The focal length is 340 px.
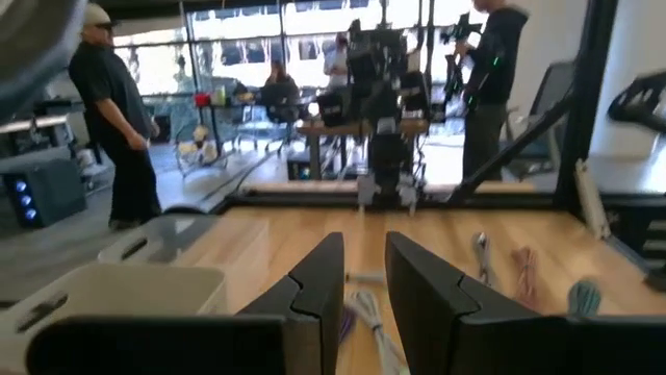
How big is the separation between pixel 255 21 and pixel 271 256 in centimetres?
398.7

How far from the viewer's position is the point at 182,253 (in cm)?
58.2

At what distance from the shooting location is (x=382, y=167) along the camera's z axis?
713 millimetres

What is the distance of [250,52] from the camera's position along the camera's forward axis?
3986 mm

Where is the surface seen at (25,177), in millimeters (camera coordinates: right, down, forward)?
(-2504, -106, 2696)

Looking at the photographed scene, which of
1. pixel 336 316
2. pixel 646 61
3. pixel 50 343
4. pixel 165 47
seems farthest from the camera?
pixel 165 47

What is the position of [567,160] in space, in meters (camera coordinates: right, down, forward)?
(0.445, -0.057, 0.640)

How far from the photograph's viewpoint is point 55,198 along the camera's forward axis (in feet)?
9.608

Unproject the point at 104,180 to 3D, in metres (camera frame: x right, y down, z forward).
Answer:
(-2.597, -0.112, 3.761)

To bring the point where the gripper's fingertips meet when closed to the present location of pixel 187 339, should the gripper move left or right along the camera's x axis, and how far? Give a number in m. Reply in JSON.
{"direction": "left", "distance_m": 0.026}

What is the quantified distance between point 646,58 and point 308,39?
328.4 centimetres

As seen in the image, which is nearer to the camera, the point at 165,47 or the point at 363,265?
the point at 363,265

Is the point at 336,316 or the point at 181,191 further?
the point at 181,191

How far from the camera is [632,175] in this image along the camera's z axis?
9.718 feet

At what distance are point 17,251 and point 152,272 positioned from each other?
2.986 meters

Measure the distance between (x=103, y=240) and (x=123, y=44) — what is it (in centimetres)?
283.8

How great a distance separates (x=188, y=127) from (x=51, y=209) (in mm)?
1812

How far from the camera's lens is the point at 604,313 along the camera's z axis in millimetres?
398

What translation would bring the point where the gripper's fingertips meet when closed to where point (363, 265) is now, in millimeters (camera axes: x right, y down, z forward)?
(34, 97, 417)

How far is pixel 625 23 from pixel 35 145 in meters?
5.719

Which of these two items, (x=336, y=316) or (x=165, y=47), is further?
(x=165, y=47)

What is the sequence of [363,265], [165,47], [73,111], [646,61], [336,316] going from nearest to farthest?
[336,316] < [363,265] < [646,61] < [73,111] < [165,47]

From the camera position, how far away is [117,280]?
16.21 inches

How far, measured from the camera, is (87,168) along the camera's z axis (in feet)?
12.013

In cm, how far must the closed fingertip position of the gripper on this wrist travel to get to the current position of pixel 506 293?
41.4

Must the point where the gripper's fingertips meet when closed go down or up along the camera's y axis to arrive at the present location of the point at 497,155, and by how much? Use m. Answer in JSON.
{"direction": "up", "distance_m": 0.088}

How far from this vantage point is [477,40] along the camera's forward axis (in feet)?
5.547
